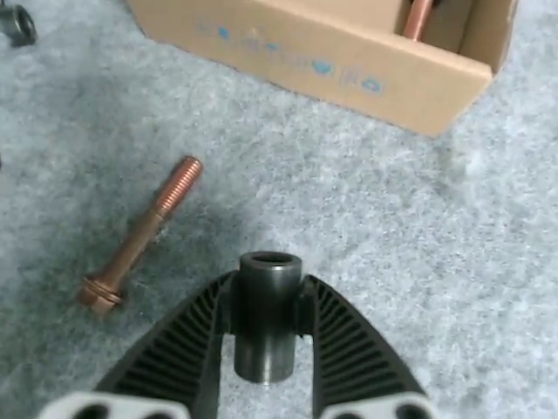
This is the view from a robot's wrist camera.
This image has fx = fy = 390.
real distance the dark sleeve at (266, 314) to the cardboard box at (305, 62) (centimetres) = 10.7
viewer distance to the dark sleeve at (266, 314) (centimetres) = 11.6
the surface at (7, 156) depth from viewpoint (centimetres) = 17.5
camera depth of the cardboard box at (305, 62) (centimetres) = 16.6
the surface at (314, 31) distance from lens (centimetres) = 14.8
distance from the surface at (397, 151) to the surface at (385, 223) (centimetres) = 3.6
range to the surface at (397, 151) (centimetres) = 18.5
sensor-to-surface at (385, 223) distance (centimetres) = 17.5
